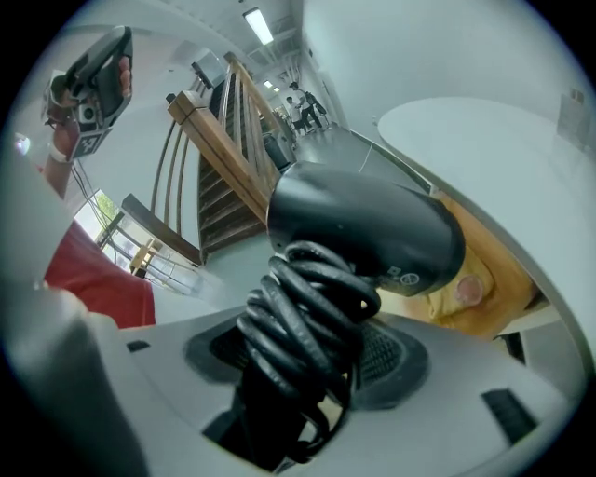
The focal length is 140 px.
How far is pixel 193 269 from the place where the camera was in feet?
6.079

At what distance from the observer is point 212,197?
1.901 metres

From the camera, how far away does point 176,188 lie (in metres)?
1.598

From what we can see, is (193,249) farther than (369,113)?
Yes

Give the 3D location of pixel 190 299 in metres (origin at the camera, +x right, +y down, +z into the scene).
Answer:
(-1.595, 0.897, 1.599)

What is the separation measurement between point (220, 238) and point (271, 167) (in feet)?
3.845

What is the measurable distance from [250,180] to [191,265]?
6.032ft

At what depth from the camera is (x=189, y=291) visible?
1.689 m

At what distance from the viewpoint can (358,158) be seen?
155.2 cm

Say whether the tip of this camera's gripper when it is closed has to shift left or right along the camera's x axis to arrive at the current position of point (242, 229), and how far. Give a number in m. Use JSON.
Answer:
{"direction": "left", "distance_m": 0.670}

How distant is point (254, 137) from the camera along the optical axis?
1477mm

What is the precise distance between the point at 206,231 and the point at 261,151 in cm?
138.7

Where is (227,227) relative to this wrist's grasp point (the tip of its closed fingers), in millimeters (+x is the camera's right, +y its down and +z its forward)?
(-987, -177, 1643)

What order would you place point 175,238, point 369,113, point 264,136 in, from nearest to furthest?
point 369,113 < point 175,238 < point 264,136

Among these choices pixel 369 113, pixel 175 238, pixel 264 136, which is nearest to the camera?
pixel 369 113

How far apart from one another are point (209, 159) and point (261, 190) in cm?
42.4

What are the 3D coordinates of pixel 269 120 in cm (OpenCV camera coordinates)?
(-58.0, -210.2, 206.8)

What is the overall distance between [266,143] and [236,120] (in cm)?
79.8

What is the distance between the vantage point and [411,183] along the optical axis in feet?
3.223

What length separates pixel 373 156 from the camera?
4.679ft

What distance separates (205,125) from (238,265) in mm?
1362

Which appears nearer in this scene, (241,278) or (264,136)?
(241,278)

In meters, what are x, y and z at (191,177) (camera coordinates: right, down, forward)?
(-1.842, -0.995, 1.880)

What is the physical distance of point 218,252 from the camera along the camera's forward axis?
184.6cm

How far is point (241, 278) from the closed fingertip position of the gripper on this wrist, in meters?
1.506

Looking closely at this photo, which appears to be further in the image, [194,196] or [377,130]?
[194,196]

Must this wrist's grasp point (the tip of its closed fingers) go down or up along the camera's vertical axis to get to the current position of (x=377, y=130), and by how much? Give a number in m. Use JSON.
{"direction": "up", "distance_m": 1.244}
